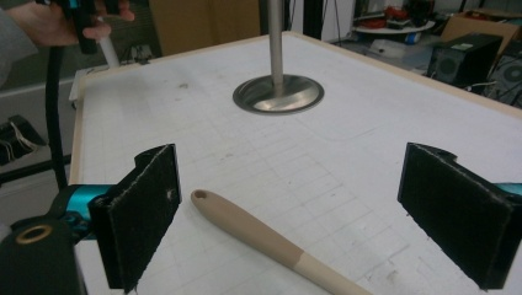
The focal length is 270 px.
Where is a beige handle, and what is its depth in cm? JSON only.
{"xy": [223, 213], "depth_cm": 22.3}
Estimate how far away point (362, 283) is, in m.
0.18
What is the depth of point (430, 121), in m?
0.34
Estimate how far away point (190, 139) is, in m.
0.35
